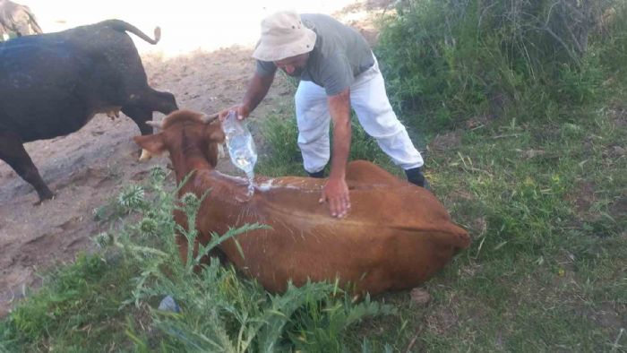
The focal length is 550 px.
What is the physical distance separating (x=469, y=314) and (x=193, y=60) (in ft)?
20.4

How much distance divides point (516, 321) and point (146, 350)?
1983 mm

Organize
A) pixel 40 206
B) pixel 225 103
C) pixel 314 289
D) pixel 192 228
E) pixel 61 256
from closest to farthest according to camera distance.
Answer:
pixel 192 228
pixel 314 289
pixel 61 256
pixel 40 206
pixel 225 103

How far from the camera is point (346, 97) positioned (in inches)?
126

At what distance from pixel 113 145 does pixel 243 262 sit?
3.50 m

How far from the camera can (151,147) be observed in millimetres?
3871

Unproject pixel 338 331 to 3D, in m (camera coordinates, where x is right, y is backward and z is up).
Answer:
(0.13, -2.82, -0.78)

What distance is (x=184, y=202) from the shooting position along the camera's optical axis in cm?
236

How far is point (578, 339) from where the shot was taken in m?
2.85

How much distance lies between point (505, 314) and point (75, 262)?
307 centimetres

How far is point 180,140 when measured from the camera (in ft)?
12.6

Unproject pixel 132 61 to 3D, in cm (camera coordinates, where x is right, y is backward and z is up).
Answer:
(-180, -551, 114)

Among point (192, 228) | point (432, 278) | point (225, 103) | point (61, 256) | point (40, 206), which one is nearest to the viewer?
point (192, 228)

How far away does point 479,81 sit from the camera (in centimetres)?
498

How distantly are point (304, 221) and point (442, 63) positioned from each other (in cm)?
279

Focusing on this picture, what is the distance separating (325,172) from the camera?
452cm

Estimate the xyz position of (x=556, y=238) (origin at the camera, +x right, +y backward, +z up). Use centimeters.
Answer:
(152, -347, -39)

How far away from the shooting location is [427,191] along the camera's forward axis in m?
3.38

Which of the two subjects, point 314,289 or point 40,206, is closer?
point 314,289

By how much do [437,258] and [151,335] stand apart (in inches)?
69.7

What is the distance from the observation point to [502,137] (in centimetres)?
466

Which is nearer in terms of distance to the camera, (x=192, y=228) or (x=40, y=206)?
(x=192, y=228)

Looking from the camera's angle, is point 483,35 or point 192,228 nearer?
point 192,228
